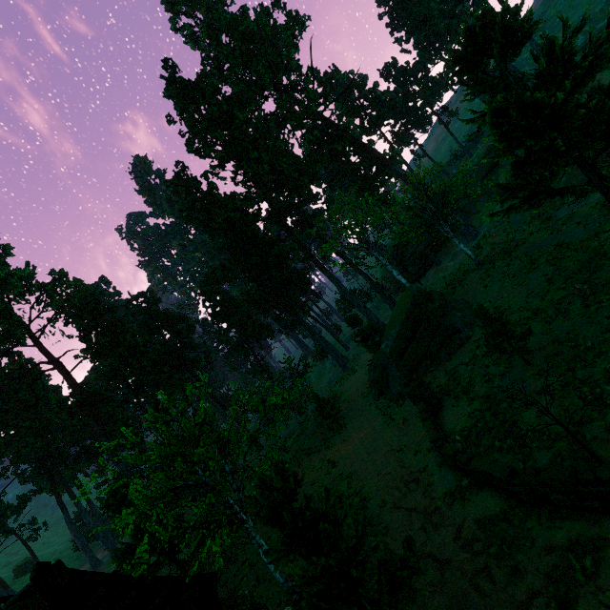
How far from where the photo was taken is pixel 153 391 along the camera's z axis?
43.2 metres

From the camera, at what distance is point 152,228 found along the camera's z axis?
78.5 metres

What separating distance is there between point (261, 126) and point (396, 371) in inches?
1368

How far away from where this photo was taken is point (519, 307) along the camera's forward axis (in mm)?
19172

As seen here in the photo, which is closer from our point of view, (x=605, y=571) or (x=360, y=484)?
(x=605, y=571)

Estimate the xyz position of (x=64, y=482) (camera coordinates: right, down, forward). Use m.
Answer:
(-34.47, 25.46, 43.69)

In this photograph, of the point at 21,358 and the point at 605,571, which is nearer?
the point at 605,571

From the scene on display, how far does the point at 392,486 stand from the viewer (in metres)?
14.8

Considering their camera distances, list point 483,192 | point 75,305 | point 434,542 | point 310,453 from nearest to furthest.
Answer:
point 434,542 < point 310,453 < point 75,305 < point 483,192

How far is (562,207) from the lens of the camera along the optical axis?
26734 millimetres

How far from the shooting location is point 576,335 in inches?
542

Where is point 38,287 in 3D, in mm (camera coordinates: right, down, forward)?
(-31416, -2079, 35969)

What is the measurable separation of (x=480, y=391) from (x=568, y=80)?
45.8ft

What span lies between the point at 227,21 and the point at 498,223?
4433 centimetres

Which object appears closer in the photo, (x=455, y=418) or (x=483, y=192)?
(x=455, y=418)

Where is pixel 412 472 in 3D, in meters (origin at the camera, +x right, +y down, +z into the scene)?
(5.31, 8.28, 15.10)

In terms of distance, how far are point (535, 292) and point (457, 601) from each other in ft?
56.1

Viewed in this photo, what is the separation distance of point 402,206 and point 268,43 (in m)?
27.9

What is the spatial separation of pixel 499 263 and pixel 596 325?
1180 centimetres

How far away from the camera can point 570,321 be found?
49.1 ft

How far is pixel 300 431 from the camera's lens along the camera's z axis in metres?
33.0

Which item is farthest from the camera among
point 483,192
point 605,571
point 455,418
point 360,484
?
point 483,192

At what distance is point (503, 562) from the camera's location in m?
8.38
